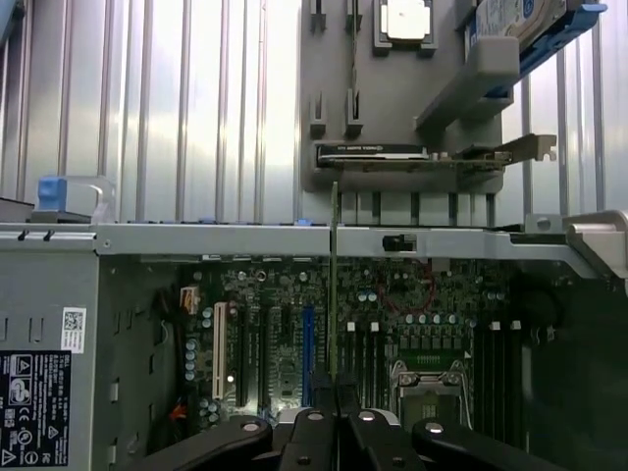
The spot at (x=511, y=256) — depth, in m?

0.240 m.

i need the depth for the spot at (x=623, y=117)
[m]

0.411 m.

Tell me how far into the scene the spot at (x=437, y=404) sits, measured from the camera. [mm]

363 mm.

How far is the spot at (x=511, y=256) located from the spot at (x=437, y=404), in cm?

19.1 cm.

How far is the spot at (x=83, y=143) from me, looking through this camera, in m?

0.385 m.

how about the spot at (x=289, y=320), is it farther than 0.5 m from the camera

No.

